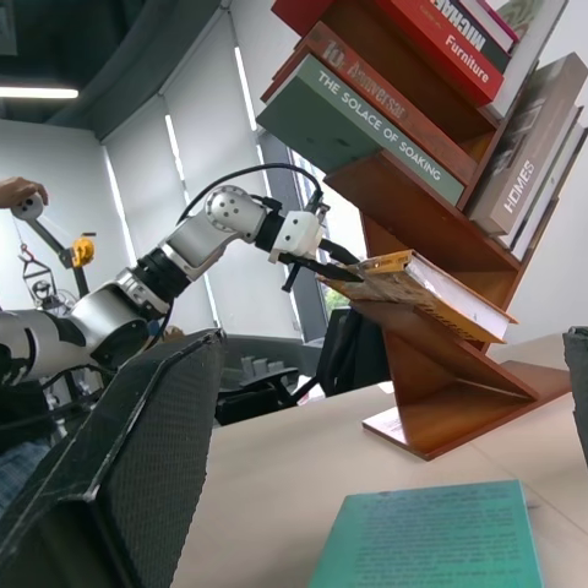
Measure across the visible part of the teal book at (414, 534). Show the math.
Real size: about 14.5 cm
Endpoints: (330, 534), (531, 534)
Size in the image = 531 - 330 = 201 px
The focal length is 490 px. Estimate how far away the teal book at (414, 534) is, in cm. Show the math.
Depth = focal length * real size / size in the image = 490 * 14.5 / 201 = 35.3 cm
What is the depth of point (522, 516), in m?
0.334
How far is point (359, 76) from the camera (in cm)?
45.7
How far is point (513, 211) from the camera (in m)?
0.520
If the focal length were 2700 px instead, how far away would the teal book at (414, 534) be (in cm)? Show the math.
Depth = focal length * real size / size in the image = 2700 * 14.5 / 201 = 194.8 cm
